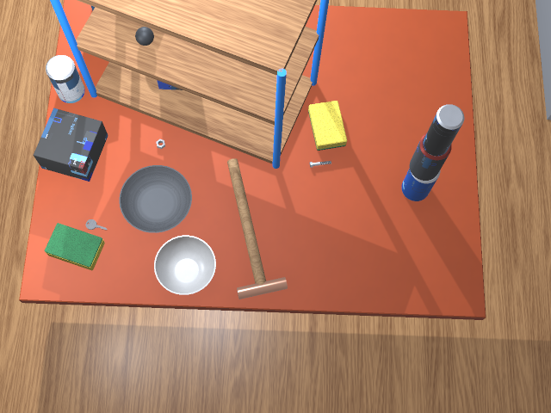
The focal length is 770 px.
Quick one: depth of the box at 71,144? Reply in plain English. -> About 1.74 m from the camera.
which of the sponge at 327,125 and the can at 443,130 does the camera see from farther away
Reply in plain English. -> Probably the sponge.
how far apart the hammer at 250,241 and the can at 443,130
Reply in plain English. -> Looks like 0.51 m.
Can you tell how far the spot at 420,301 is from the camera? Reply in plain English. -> About 1.72 m.
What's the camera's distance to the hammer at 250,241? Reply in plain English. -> 1.73 m from the camera.
